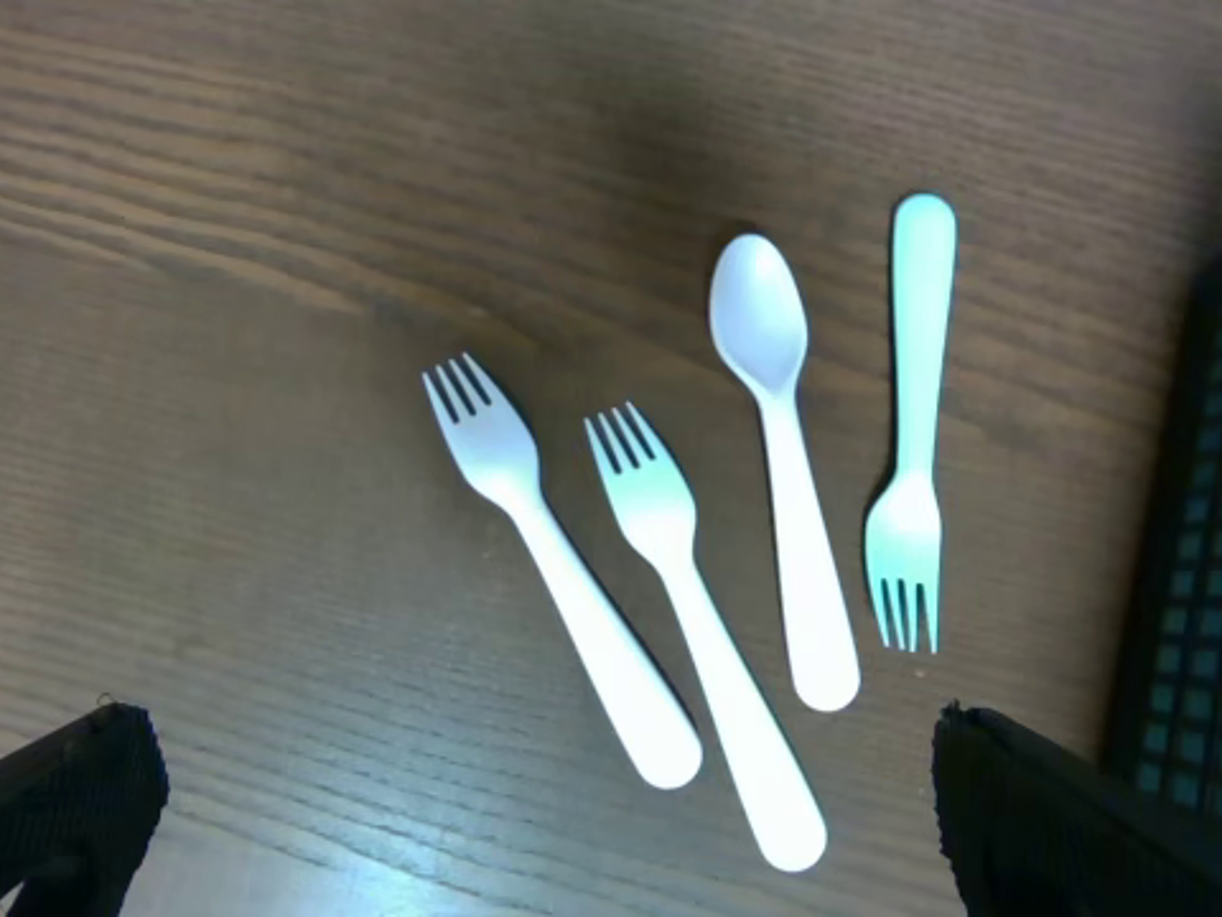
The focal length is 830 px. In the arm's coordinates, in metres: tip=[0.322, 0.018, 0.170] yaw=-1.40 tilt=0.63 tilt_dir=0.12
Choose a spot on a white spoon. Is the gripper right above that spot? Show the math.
White spoon: pixel (787, 459)
Where the gripper would land: (511, 655)
Error right in the picture ~ 0.093 m
Error up in the picture ~ 0.066 m
Picture right, in the arm's axes = (cos(yaw), sin(yaw)) = (cos(-1.40), sin(-1.40)) = (0.170, -0.985)
Picture up, in the arm's axes = (-sin(yaw), cos(yaw)) = (0.985, 0.170)
Move = error right * picture right + error up * picture up = 0.093 * (0.170, -0.985) + 0.066 * (0.985, 0.170) = (0.081, -0.080) m
Target = tip + move = (0.322, 0.018) + (0.081, -0.080) = (0.403, -0.062) m
Distance to move = sqrt(0.081**2 + (-0.080)**2) = 0.114 m
Lined up (within 0.02 m)? 0.114 >= 0.02, so no
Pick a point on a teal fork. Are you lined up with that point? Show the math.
Teal fork: pixel (910, 406)
Where the gripper would land: (511, 655)
Error right in the picture ~ 0.136 m
Error up in the picture ~ 0.085 m
Picture right, in the arm's axes = (cos(yaw), sin(yaw)) = (cos(-1.40), sin(-1.40)) = (0.170, -0.985)
Picture up, in the arm's axes = (-sin(yaw), cos(yaw)) = (0.985, 0.170)
Move = error right * picture right + error up * picture up = 0.136 * (0.170, -0.985) + 0.085 * (0.985, 0.170) = (0.107, -0.120) m
Target = tip + move = (0.322, 0.018) + (0.107, -0.120) = (0.429, -0.102) m
Distance to move = sqrt(0.107**2 + (-0.120)**2) = 0.161 m
Lined up (within 0.02 m)? 0.161 >= 0.02, so no
